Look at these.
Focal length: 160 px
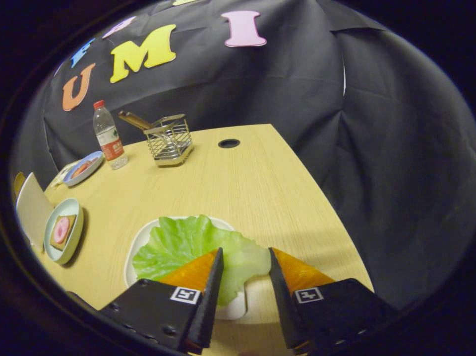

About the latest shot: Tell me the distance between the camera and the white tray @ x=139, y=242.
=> 159 mm
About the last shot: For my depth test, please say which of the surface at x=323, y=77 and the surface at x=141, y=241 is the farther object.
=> the surface at x=323, y=77
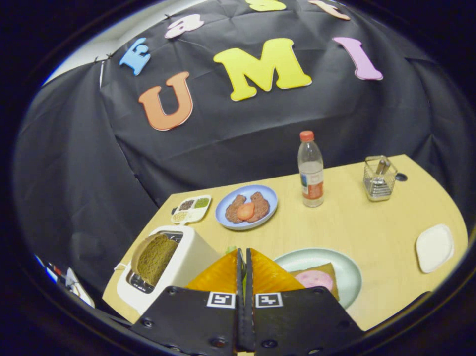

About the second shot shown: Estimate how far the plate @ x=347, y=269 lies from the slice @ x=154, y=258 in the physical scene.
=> 335 mm
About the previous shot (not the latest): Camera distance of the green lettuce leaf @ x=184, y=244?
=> 149 mm
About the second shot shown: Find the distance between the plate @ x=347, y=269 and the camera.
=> 197 mm
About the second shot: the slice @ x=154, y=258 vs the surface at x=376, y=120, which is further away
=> the surface at x=376, y=120
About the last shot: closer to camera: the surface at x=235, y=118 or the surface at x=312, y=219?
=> the surface at x=312, y=219
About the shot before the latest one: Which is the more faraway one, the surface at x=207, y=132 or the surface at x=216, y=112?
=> the surface at x=216, y=112
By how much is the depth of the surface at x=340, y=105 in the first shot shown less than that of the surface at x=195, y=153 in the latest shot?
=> 246 mm
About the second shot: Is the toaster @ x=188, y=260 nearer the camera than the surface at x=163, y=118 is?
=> yes
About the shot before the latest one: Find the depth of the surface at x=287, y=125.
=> 667 mm
